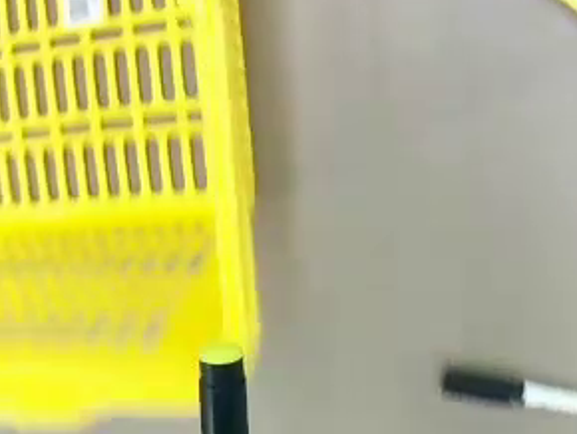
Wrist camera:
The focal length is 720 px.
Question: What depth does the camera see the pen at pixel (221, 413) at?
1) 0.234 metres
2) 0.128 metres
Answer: 2

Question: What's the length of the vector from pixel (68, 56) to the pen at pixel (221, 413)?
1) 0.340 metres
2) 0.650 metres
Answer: 1

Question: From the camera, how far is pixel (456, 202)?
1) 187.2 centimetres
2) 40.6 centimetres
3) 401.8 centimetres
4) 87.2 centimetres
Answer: 2

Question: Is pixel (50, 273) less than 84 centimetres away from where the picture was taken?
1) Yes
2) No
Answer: 1

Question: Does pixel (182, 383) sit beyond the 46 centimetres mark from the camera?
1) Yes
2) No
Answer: 2

